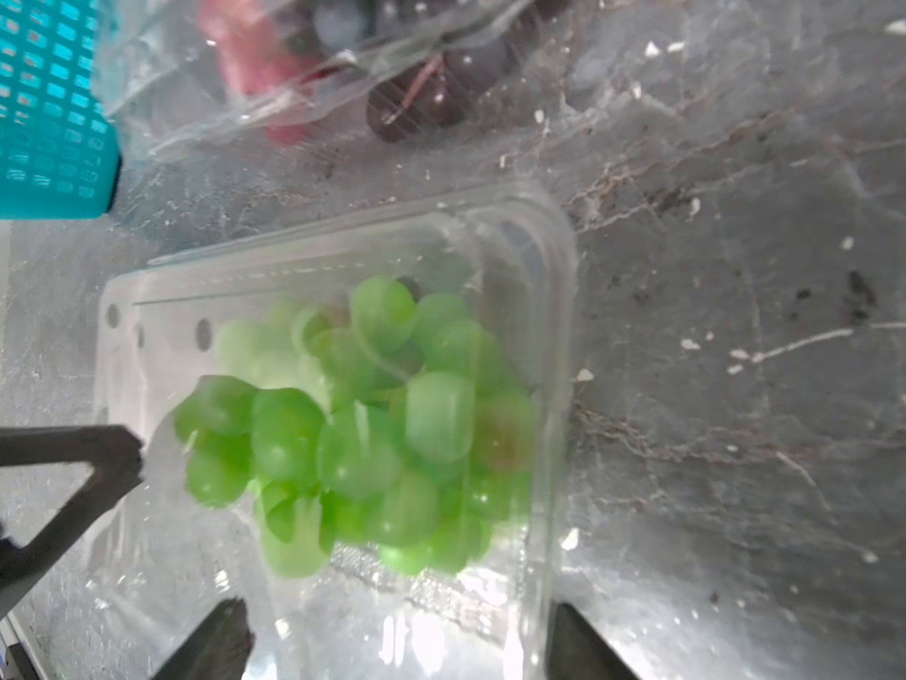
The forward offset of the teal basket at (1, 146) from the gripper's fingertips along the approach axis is 22.4 cm.
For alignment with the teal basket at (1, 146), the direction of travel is left.
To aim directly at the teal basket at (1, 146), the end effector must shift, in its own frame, up.
